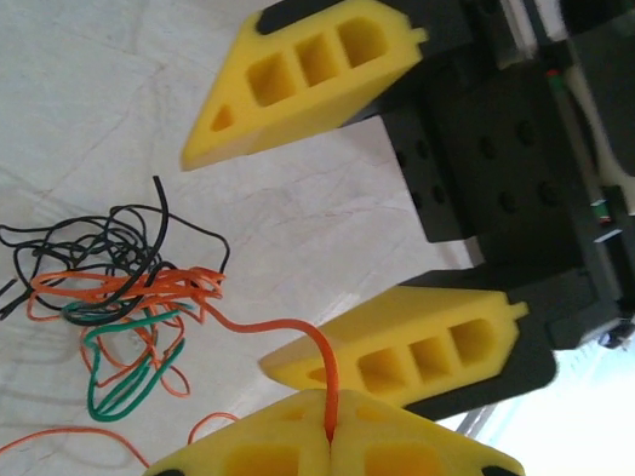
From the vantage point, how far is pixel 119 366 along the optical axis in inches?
10.09

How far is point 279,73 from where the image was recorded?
0.114 metres

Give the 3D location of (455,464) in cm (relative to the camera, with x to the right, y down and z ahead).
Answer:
(1.9, 3.0, 6.3)

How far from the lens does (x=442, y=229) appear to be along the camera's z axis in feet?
0.525

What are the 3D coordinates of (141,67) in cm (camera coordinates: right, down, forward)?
(-10.2, -9.9, 27.7)

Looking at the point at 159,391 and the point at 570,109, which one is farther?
the point at 159,391

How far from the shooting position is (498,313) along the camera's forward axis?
0.113m

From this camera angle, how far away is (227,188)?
294mm

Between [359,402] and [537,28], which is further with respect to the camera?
[537,28]

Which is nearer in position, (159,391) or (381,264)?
(159,391)

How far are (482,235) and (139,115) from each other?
210 mm

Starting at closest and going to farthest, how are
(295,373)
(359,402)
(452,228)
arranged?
1. (359,402)
2. (295,373)
3. (452,228)

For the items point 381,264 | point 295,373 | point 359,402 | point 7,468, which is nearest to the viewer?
point 359,402

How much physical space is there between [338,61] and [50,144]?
0.202 m

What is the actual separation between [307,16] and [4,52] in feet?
0.699

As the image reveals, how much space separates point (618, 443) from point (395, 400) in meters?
0.474

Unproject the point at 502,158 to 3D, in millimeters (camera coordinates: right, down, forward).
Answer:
(50, -21, 126)

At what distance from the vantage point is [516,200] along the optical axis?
0.416ft

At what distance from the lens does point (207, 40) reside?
0.974 feet

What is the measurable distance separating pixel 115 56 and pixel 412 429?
0.887 feet

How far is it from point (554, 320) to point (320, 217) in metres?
0.219

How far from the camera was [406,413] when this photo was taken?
0.079 m

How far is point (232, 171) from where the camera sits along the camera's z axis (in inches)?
11.66
